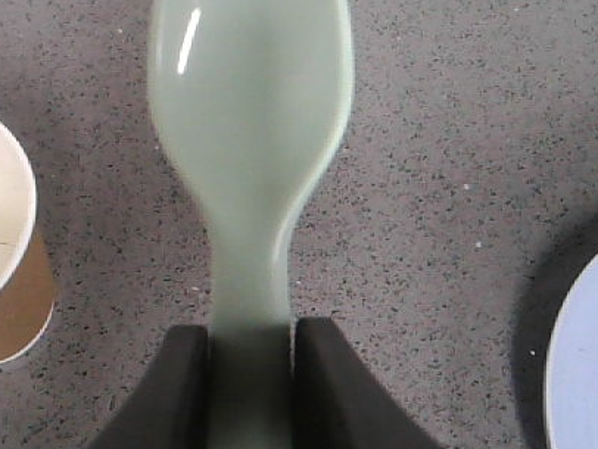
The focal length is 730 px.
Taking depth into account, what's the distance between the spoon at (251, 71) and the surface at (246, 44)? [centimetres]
The spoon at (251, 71) and the surface at (246, 44) sit about 0.7cm from each other.

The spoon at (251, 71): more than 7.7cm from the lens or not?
Yes.

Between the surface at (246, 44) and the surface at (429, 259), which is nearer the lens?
Of the surface at (429, 259) and the surface at (246, 44), the shallower in depth is the surface at (246, 44).

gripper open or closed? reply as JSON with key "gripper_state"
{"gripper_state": "closed"}

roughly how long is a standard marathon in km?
A marathon is about 42.2 km long.

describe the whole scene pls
A pale green spoon stands out in the middle, with its handle between two dark gripper fingers at the bottom. Behind it is a grey speckled surface, with a brown and white cup-like object partly in view on the left and a round pale blue object cut off on the right.

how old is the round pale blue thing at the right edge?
Can't tell its age from a photo.

